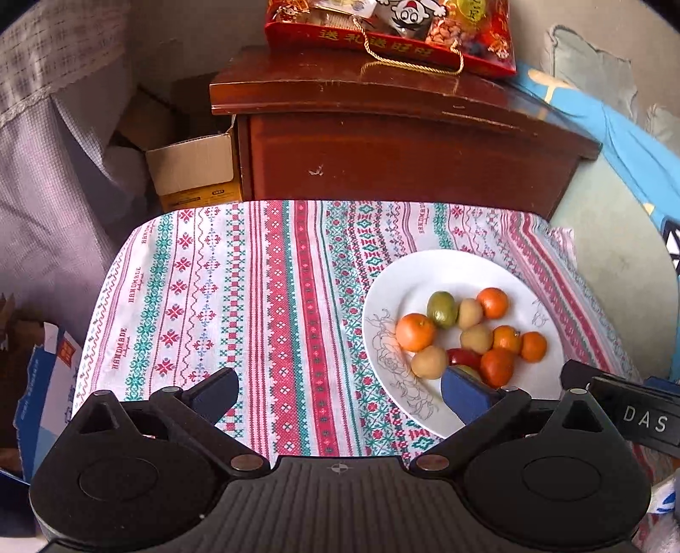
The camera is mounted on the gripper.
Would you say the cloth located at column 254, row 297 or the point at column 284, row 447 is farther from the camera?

The cloth located at column 254, row 297

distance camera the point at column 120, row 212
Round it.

Around 35 centimetres

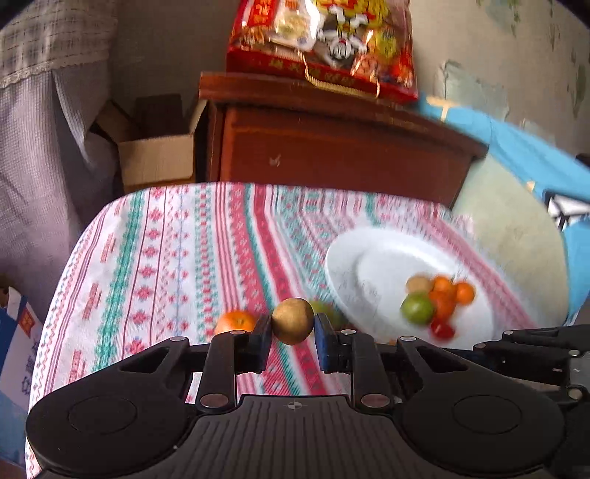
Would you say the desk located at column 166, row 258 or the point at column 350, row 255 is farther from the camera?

The point at column 350, row 255

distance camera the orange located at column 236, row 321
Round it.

Around 18 centimetres

